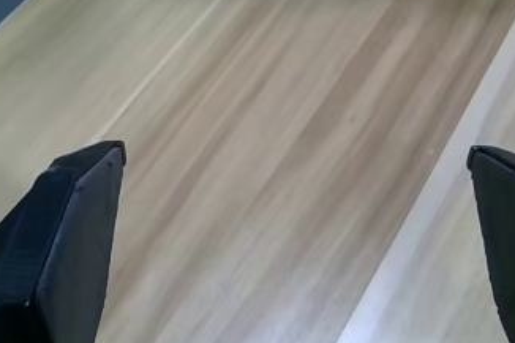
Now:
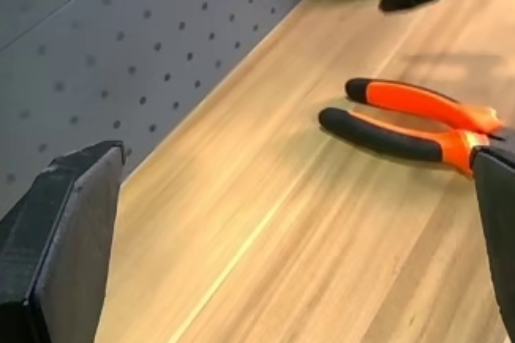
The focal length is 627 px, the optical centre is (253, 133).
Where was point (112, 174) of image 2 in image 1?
on the gripper
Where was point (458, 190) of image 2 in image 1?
out of view
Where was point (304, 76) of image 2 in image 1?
out of view
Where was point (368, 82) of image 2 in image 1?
out of view
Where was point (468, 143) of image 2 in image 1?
out of view
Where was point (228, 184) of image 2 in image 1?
out of view
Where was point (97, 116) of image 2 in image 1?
out of view
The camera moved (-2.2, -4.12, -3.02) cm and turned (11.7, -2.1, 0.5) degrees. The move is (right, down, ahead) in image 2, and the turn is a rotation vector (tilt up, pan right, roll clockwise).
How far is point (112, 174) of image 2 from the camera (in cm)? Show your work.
In image 1: it moves with the camera, so can't triangulate
Estimated depth ≈ 12.0 cm
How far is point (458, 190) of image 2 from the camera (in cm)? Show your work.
In image 1: out of view, so can't triangulate
Estimated depth ≈ 34.8 cm
